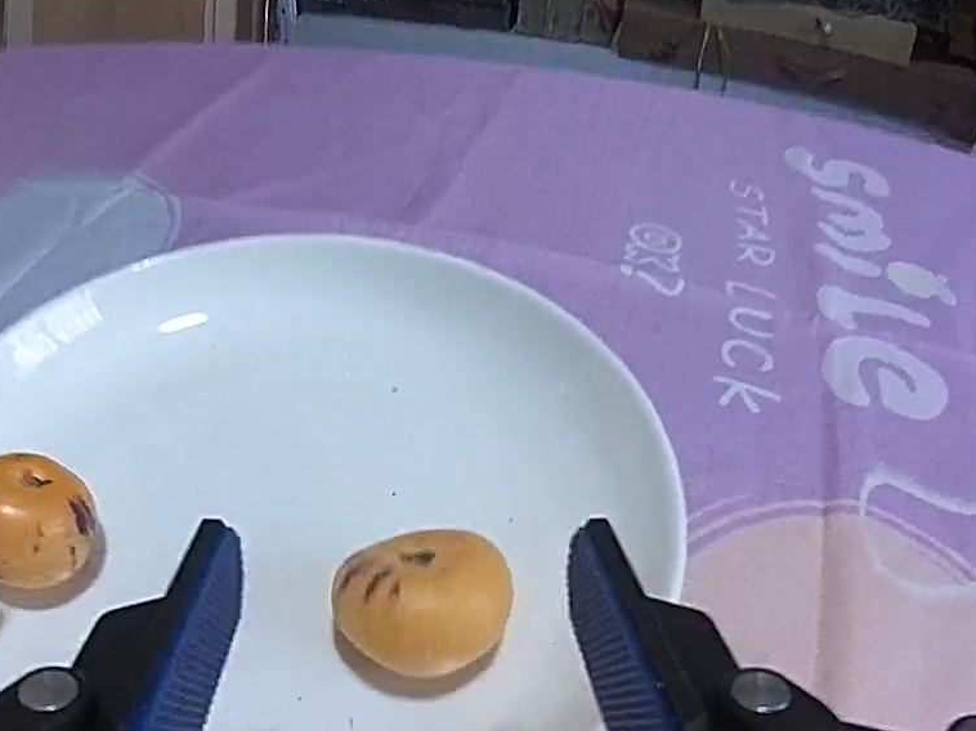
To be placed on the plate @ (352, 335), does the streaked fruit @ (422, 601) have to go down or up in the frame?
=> up
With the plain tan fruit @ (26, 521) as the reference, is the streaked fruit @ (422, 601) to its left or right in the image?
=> right
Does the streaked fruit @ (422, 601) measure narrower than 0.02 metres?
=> no
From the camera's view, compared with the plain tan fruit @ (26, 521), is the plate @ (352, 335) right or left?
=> right
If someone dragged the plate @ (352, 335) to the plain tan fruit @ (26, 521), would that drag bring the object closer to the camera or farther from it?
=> closer
